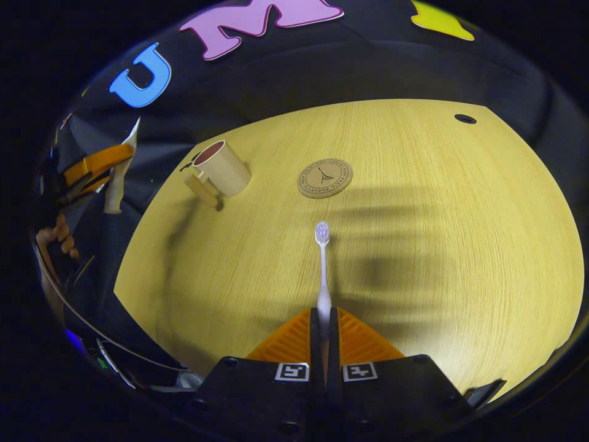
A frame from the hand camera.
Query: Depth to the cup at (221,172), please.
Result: Maybe 335 millimeters.
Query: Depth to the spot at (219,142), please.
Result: Maybe 340 millimeters.
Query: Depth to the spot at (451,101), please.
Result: Maybe 320 millimeters.
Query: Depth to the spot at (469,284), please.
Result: Maybe 139 millimeters.
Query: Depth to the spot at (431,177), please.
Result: Maybe 232 millimeters.
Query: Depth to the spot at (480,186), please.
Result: Maybe 189 millimeters.
